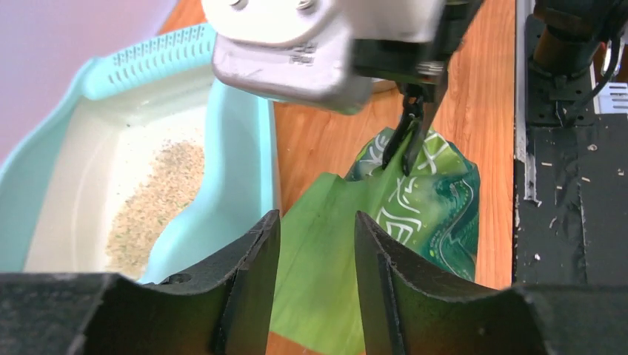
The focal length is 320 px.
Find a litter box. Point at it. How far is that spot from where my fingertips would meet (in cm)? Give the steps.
Where the fingertips would meet: pixel (316, 218), depth: about 14.9 cm
Litter box: pixel (147, 106), depth: about 57.9 cm
Forward = object depth - fingertip depth = 57.9 - 14.9 = 43.0 cm
Right of the fingertips: about -31.3 cm
Down from the fingertips: about -15.2 cm
Total distance = sqrt(forward^2 + right^2 + down^2) = sqrt(43.0^2 + (-31.3)^2 + (-15.2)^2) = 55.3 cm
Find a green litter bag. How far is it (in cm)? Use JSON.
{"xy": [421, 205], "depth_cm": 23.9}
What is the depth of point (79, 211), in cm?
46.4
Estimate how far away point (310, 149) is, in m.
0.469
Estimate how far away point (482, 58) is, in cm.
46.8
